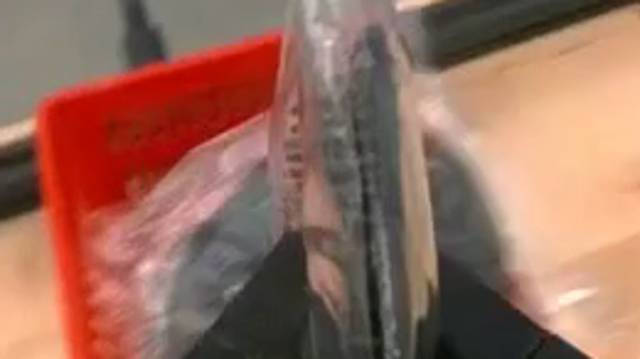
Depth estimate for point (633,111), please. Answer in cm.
30.7 centimetres

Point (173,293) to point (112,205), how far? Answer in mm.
66 millimetres

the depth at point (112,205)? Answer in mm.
265 millimetres

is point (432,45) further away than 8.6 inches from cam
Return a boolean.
True

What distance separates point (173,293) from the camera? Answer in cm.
21.1 centimetres

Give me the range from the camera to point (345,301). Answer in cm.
7.5 centimetres

